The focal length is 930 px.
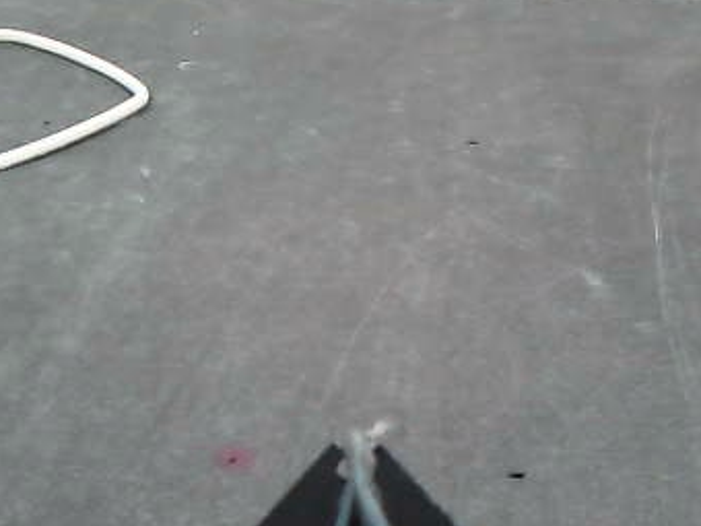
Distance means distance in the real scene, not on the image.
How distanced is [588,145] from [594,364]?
0.618 ft

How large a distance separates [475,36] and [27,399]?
424 millimetres

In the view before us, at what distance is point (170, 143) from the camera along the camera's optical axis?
47.9 cm

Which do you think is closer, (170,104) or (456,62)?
(170,104)

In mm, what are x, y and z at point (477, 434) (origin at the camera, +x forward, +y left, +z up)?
(305, -42, -57)

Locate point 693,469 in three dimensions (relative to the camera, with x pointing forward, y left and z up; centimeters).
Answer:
(29.4, -11.0, -6.6)

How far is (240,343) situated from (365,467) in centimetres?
22.7

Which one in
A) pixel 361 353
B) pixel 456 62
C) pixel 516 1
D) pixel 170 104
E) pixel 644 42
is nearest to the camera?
pixel 361 353

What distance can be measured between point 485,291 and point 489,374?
5.2 cm

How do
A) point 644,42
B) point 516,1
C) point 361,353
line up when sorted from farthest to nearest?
point 516,1
point 644,42
point 361,353

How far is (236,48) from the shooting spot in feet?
1.964

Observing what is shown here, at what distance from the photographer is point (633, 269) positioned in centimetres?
39.2

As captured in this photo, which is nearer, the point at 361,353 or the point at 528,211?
the point at 361,353

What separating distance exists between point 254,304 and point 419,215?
0.330 ft

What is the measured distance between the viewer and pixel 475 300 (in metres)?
0.370

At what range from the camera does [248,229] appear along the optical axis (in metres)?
0.410

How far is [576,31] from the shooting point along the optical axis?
64.4 cm

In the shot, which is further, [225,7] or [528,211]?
[225,7]

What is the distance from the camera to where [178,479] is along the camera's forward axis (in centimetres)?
28.4

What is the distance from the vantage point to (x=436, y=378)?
32.8 centimetres

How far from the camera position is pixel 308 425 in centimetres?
30.6

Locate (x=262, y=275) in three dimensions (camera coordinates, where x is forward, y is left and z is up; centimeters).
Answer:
(38.0, 3.6, -0.5)

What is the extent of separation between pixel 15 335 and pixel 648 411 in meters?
0.227
